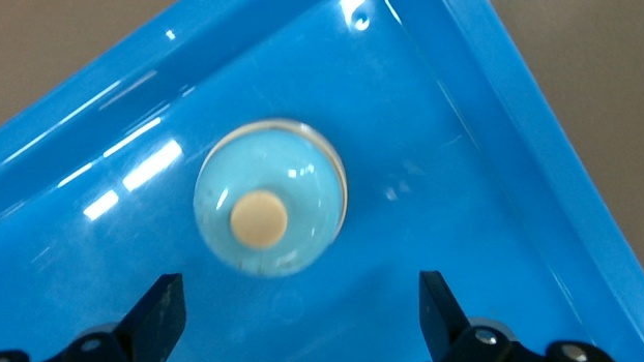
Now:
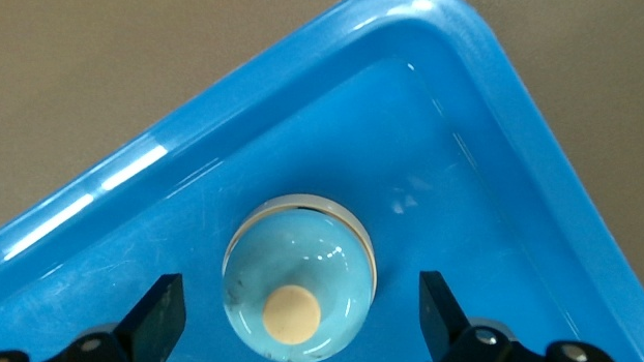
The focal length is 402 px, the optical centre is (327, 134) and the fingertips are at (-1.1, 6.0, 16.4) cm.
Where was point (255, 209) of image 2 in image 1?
[229, 133]
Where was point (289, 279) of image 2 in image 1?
[258, 187]
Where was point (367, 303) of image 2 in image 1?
[336, 220]
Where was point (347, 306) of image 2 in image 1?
[315, 220]
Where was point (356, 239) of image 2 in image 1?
[330, 162]
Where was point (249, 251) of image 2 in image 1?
[220, 165]
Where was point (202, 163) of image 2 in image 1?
[173, 87]
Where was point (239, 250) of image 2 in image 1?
[211, 165]
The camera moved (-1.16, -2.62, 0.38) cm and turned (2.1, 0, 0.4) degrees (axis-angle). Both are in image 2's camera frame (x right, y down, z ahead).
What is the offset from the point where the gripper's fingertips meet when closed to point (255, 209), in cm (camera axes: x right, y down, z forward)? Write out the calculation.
Same point in image 1: (229, 133)
Lens distortion: small
With the camera's turn undone = (229, 133) rotated by (-2.1, 0, -0.4) degrees = (229, 148)
Shift in y = 148 - 209 = -61 px
Pixels from centre = 148 - 134 = 14 px
Depth = (focal length × move down - pixels from centre × move ahead) / shift = (402 × (-2.62) - 14 × 0.38) / (-61) = (-1053.24 - 5.32) / (-61) = -1058.56 / (-61) = 17.4 cm
Right of the camera = (x - centre x) × depth / focal length = (255 - 327) × 17.4 / 402 = -3.1 cm
Down from the camera = (y - centre y) × depth / focal length = (209 - 134) × 17.4 / 402 = 3.2 cm
From the fingertips = (right, down, depth) - fingertips = (-3.1, 3.2, 17.4) - (-1.1, 6.0, 16.4) = (-2.0, -2.8, 1.0) cm
Would closing now pinch that exact spot? no
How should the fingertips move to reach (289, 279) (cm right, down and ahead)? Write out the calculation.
Same point in image 1: (258, 187)
Lens distortion: small
With the camera's turn undone = (258, 187) rotated by (-2.1, 0, -0.4) degrees = (258, 203)
Shift in y = 203 - 279 = -76 px
Pixels from centre = 203 - 134 = 69 px
Depth = (focal length × move down - pixels from centre × move ahead) / shift = (402 × (-2.62) - 69 × 0.38) / (-76) = (-1053.24 - 26.22) / (-76) = -1079.46 / (-76) = 14.2 cm
Right of the camera = (x - centre x) × depth / focal length = (289 - 327) × 14.2 / 402 = -1.3 cm
Down from the camera = (y - centre y) × depth / focal length = (279 - 134) × 14.2 / 402 = 5.1 cm
From the fingertips = (right, down, depth) - fingertips = (-1.3, 5.1, 14.2) - (-1.1, 6.0, 16.4) = (-0.2, -0.9, -2.2) cm
Would closing now pinch that exact spot? maybe
